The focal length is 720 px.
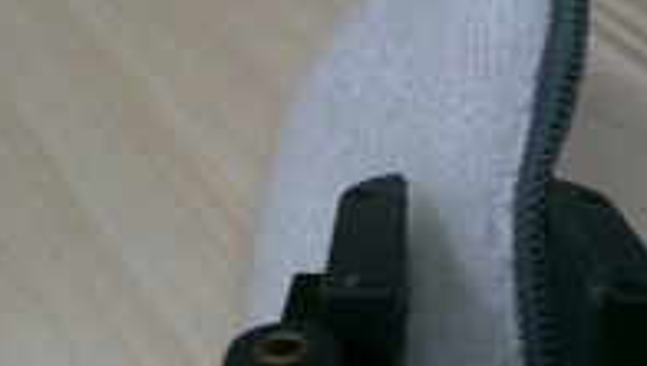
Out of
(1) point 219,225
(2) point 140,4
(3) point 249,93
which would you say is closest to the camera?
(1) point 219,225

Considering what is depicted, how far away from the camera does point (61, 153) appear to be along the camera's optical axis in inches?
8.12

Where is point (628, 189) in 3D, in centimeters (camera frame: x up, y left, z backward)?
(-0.2, -7.2, -16.3)

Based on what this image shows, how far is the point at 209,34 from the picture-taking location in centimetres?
21.8

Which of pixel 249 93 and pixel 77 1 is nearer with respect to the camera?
pixel 249 93

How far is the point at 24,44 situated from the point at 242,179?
0.309ft

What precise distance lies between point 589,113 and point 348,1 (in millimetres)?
80

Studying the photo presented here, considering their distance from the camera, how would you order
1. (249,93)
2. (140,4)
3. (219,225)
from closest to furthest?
(219,225) → (249,93) → (140,4)

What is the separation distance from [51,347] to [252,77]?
87 mm

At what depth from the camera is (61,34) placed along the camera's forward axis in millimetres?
232

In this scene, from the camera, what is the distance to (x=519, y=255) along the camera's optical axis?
0.284ft

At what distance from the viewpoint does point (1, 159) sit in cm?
21.0

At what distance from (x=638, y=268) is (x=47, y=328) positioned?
0.147 m

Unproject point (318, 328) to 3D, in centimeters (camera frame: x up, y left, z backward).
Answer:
(-1.4, 0.0, -7.1)

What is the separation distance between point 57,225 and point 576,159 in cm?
13.3

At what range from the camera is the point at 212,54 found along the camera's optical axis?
21.4 cm

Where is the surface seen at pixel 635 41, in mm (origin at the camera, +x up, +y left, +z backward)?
(38, -83, -184)

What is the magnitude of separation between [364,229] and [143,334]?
102 mm

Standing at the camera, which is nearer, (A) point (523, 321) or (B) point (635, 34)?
(A) point (523, 321)

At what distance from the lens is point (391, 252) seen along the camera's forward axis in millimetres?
79

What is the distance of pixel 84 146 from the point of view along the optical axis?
0.675ft

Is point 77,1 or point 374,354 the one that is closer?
point 374,354

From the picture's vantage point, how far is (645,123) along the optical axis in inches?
6.72
